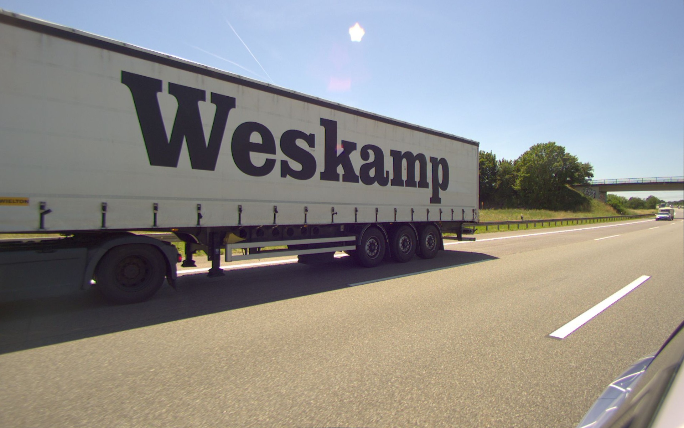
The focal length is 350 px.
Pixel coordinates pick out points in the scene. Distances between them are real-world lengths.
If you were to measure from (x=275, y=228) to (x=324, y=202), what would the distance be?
4.19 ft

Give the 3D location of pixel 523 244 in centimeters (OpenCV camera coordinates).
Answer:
(817, 147, 1549)

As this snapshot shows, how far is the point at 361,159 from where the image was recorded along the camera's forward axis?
29.9 feet

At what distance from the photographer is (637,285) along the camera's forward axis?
7041 mm

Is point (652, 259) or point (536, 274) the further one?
point (652, 259)

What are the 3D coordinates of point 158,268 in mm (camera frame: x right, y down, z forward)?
(-3153, 986, 6237)

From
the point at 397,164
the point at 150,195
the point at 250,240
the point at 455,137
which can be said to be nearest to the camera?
the point at 150,195

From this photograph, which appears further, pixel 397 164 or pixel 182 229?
pixel 397 164

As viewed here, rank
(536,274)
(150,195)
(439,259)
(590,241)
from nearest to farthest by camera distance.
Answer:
(150,195) → (536,274) → (439,259) → (590,241)

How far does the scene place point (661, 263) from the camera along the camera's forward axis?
9912 millimetres

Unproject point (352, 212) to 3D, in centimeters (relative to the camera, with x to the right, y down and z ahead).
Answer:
(38, 7, 893)

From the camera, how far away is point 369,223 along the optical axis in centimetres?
964

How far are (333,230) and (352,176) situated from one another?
144cm

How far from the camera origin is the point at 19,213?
4824 mm

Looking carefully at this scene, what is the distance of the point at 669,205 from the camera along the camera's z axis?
62.2m

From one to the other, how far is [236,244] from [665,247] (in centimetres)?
1680

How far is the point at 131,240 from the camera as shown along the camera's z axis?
20.9 feet

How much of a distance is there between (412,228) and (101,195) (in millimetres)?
7895

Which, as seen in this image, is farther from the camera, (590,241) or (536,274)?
(590,241)

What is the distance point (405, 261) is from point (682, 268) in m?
7.00

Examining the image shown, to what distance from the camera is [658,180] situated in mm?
76676

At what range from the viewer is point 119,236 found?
19.3 feet

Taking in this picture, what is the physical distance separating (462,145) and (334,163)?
6.03m
